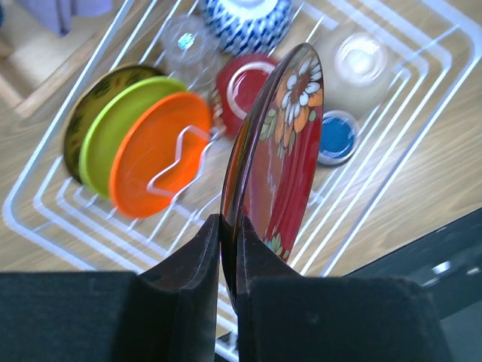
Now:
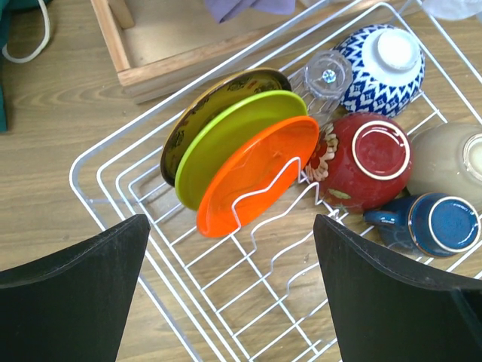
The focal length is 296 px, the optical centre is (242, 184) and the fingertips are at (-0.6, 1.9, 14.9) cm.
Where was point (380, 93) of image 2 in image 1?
[251, 29]
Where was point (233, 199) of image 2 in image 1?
[147, 183]
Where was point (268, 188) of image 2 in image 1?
[178, 159]
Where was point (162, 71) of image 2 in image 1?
[50, 91]
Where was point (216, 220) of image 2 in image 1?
[144, 204]
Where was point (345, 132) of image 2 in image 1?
[223, 86]
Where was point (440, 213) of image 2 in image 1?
[325, 131]
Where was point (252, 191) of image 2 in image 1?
[164, 169]
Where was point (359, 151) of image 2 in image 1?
[240, 98]
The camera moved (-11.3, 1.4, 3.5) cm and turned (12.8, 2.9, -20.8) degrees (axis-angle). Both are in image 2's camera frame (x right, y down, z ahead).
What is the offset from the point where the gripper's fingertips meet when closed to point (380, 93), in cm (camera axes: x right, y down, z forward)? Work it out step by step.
In image 1: (251, 29)
Lens distortion: small
With the camera's turn undone = (251, 29) rotated by (-12.8, -2.9, 20.8) degrees = (275, 114)
Shift in x = 275 − 380 = -105 px
Pixels from centre = 275 − 242 = 33 px
Depth = (focal length × move right − pixels from centre × move ahead) / shift = (296 × (-11.3) − 33 × 3.5) / (-105) = (-3344.8 − 115.5) / (-105) = -3460.3 / (-105) = 33.0 cm
Right of the camera = (x − centre x) × depth / focal length = (380 − 242) × 33.0 / 296 = 15.4 cm
Down from the camera = (y − centre y) × depth / focal length = (93 − 184) × 33.0 / 296 = -10.1 cm
Offset = (right, down, depth) − fingertips = (15.4, -10.1, 33.0) − (-0.6, 1.9, 14.9) = (16.0, -12.0, 18.1) cm
Between the fingers? no
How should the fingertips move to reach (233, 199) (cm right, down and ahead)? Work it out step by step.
In image 1: (147, 183)
Lens distortion: small
With the camera's turn undone = (147, 183) rotated by (-12.8, -2.9, 20.8) degrees = (124, 211)
Shift in x = 124 − 233 = -109 px
Pixels from centre = 124 − 242 = -118 px
Depth = (focal length × move right − pixels from centre × move ahead) / shift = (296 × (-11.3) − (-118) × 3.5) / (-109) = (-3344.8 − (-413)) / (-109) = -2931.8 / (-109) = 26.9 cm
Right of the camera = (x − centre x) × depth / focal length = (233 − 242) × 26.9 / 296 = -0.8 cm
Down from the camera = (y − centre y) × depth / focal length = (199 − 184) × 26.9 / 296 = 1.4 cm
Offset = (right, down, depth) − fingertips = (-0.8, 1.4, 26.9) − (-0.6, 1.9, 14.9) = (-0.2, -0.5, 12.0) cm
Between the fingers? no
